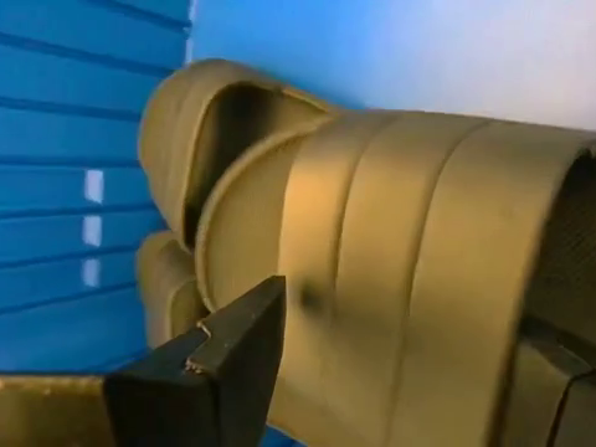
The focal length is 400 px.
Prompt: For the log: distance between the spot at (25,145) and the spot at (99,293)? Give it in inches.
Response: approximately 4.2 in

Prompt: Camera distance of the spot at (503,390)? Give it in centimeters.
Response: approximately 7.2 cm

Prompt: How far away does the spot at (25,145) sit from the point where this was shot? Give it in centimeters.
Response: approximately 24.3 cm

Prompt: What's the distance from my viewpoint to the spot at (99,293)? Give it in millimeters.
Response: approximately 288 mm

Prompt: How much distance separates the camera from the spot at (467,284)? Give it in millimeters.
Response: approximately 79 mm

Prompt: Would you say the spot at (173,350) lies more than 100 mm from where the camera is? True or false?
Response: false

